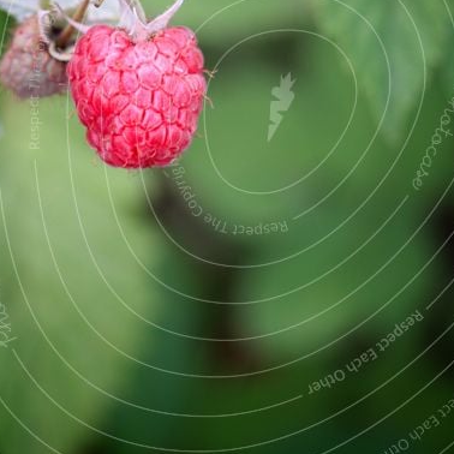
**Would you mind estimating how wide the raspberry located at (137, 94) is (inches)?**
Roughly 0.7 inches

